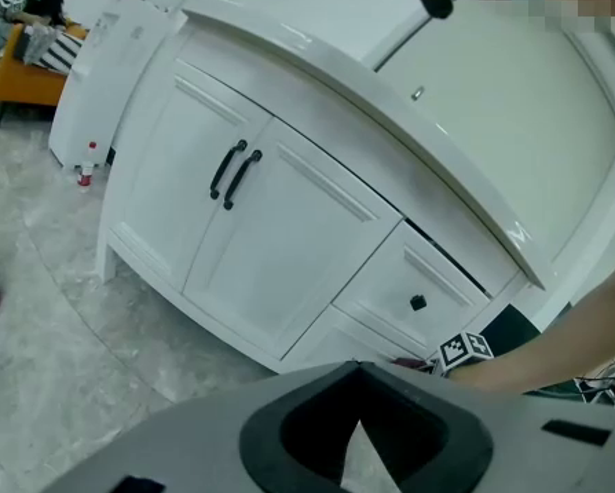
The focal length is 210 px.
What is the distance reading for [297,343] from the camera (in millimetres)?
457

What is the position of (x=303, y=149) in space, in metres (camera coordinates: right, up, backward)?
(-0.011, 0.163, -0.340)

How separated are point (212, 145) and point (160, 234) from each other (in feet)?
0.785

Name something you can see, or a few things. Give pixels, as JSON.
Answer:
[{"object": "orange seat", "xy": [25, 76]}]

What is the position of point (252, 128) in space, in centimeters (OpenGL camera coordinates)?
(-10.2, 20.6, -34.9)

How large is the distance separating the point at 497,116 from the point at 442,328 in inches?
31.77

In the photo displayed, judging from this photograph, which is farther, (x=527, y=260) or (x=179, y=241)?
(x=179, y=241)

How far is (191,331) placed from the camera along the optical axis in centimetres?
61.8

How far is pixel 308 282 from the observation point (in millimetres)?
408

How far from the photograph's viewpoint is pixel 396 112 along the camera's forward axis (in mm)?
258

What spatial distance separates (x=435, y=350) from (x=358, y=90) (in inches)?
21.61

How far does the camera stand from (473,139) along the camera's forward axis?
1.844 feet

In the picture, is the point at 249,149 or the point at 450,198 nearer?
the point at 450,198

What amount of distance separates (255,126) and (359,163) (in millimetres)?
194

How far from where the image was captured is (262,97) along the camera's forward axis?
1.084 feet

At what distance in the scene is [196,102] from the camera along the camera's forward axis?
0.357 meters

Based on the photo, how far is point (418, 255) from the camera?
34.2 cm

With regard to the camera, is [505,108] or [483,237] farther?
[505,108]
